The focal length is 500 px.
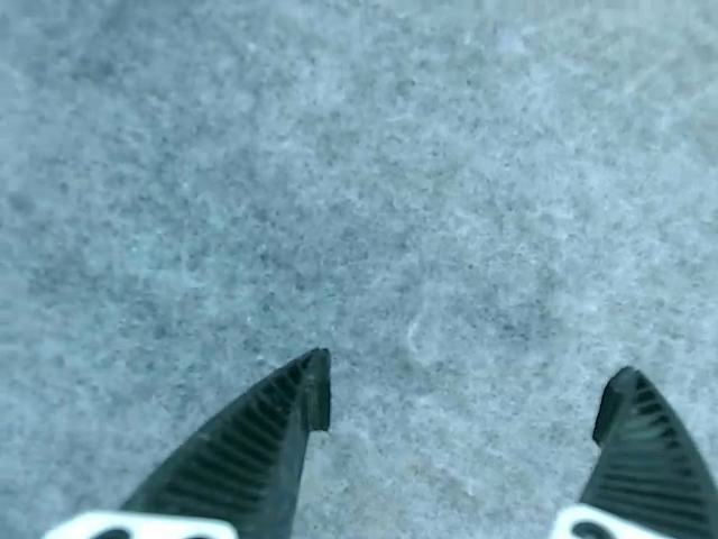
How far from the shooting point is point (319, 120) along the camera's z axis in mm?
131

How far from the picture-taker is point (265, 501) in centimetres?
8.1

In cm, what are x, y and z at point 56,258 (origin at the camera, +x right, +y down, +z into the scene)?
(-7.9, -0.3, 12.8)

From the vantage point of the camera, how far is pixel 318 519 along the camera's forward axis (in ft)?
0.43

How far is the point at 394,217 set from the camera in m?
0.13

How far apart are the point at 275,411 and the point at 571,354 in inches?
3.15

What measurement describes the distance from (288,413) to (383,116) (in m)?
0.08

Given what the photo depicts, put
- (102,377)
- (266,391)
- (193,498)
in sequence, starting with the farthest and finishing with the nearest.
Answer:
(102,377)
(266,391)
(193,498)

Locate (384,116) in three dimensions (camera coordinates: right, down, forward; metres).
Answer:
(0.004, -0.040, 0.133)

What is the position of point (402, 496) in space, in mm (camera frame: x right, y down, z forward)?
(8, 59, 132)

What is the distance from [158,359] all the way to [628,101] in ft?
0.47

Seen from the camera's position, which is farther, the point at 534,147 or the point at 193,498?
the point at 534,147

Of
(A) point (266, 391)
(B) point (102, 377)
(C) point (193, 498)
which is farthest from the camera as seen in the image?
(B) point (102, 377)

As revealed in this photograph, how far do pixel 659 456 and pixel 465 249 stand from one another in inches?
2.49

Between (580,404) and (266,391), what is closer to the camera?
(266,391)

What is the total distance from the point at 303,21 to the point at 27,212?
85 mm

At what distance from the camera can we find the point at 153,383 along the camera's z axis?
0.421 feet

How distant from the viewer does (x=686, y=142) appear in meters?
0.14

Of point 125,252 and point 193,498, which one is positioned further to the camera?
point 125,252

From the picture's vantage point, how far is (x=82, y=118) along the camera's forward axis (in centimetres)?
12.9

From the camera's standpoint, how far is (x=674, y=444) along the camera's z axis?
0.09m

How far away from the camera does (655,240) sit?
13.6cm

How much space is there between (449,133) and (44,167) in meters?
0.10
